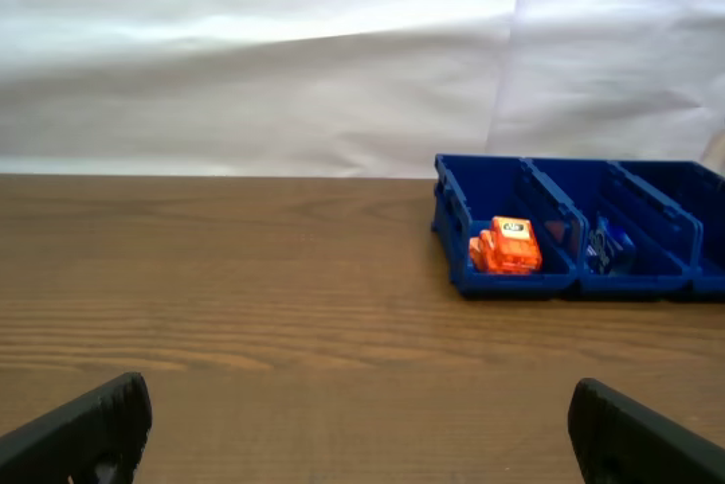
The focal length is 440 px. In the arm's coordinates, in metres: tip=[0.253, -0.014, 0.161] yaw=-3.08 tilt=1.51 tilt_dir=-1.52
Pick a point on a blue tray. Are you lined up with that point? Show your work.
Blue tray: pixel (508, 280)
Going straight down, the gripper lands: below the picture
Error right in the picture ≈ 0.126 m
Error up in the picture ≈ 0.248 m
Picture right, in the arm's axes = (cos(yaw), sin(yaw)) = (cos(-3.08), sin(-3.08)) = (-0.998, -0.062)
Picture up, in the arm's axes = (-sin(yaw), cos(yaw)) = (0.062, -0.998)
Move = error right × picture right + error up × picture up = 0.126 × (-0.998, -0.062) + 0.248 × (0.062, -0.998) = (-0.110, -0.255) m
New position = tip + move = (0.253, -0.014) + (-0.110, -0.255) = (0.143, -0.269) m
Length of the move = √((-0.110)² + (-0.255)²) = 0.278 m
Lined up (within 0.02 m)? 0.278 ≥ 0.02, so no
